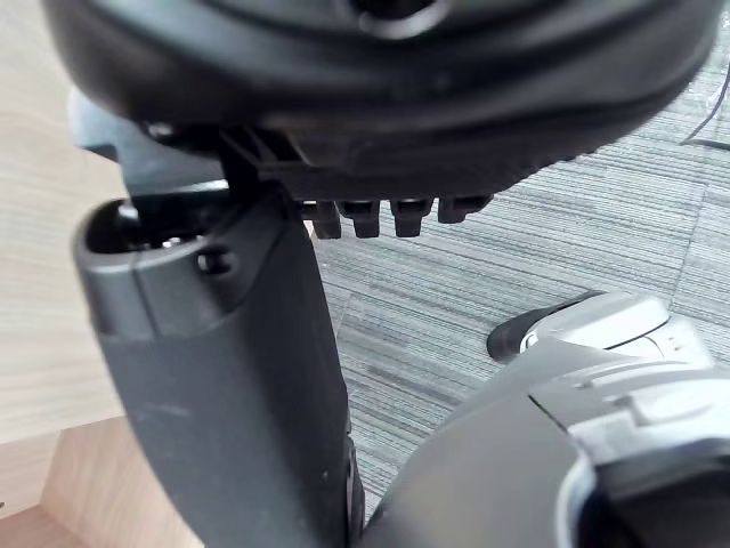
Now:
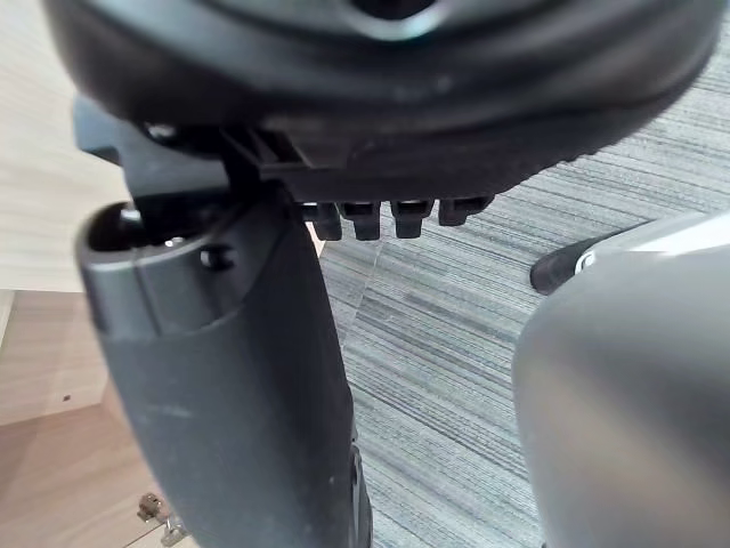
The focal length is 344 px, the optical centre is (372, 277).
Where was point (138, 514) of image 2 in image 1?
out of view
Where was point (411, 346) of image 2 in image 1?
[377, 420]
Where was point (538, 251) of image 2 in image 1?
[492, 321]
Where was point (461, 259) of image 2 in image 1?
[421, 330]
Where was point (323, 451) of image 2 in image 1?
on the gripper
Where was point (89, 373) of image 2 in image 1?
[28, 473]
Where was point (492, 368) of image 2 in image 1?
hidden
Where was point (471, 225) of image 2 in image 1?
[428, 296]
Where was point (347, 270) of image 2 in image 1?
hidden
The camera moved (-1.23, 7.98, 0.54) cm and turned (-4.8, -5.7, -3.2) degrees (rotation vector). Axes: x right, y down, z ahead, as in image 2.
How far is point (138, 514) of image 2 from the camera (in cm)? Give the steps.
Same point in image 1: out of view, so can't triangulate
Estimated depth ≈ 55.6 cm
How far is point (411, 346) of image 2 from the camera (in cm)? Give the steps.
Same point in image 1: (377, 420)
Lens distortion: small
With the camera's turn undone = (377, 420) rotated by (4.8, 5.7, 3.2) degrees = (404, 389)
Disparity in y = 389 − 346 = 43 px
Pixels from centre = 389 − 277 = 112 px
Depth = (focal length × move down − pixels from centre × move ahead) ÷ disparity = (344 × 7.98 − 112 × 0.54) ÷ 43 = (2745.12 − 60.48) ÷ 43 = 2684.64 ÷ 43 = 62.4 cm
